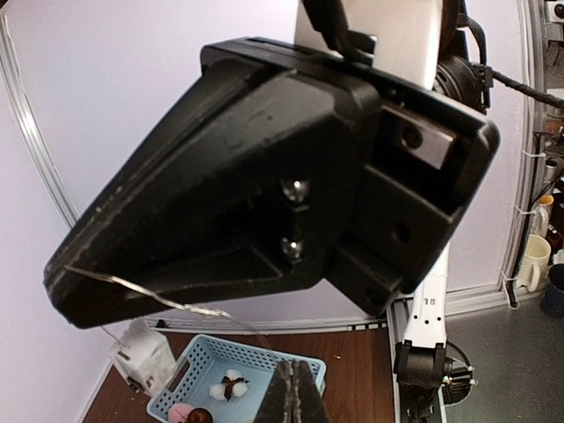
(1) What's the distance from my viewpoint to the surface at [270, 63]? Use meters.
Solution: 0.068 meters, roughly.
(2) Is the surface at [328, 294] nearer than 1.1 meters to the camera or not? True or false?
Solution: True
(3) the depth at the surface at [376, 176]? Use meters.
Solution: That's 0.070 meters.
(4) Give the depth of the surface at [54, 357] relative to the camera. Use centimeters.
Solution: About 50.6 centimeters from the camera.
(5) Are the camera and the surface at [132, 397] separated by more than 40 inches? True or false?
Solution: False
